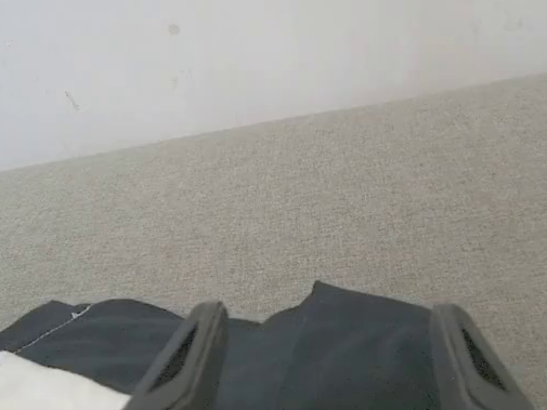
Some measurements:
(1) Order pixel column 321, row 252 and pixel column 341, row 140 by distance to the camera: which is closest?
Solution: From the camera's viewpoint, the closer of pixel column 321, row 252 and pixel column 341, row 140 is pixel column 321, row 252.
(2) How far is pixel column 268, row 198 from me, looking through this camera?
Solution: From where the picture was taken, pixel column 268, row 198 is about 12.7 inches away.
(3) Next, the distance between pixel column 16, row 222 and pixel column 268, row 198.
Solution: The Euclidean distance from pixel column 16, row 222 to pixel column 268, row 198 measures 6.7 inches.
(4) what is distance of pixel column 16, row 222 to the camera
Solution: Along the camera's viewing axis, pixel column 16, row 222 is 14.5 inches out.
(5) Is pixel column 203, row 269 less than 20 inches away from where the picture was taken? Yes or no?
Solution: Yes.
